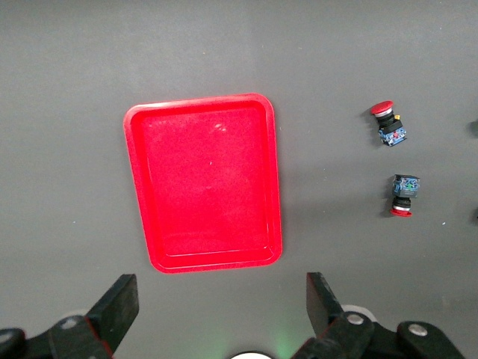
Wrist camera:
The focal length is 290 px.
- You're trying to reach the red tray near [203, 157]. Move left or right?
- I'm going with left.
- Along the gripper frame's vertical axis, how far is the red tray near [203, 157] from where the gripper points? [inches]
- Go 3.0 inches up.
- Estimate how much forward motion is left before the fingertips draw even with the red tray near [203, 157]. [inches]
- Still 15.3 inches.
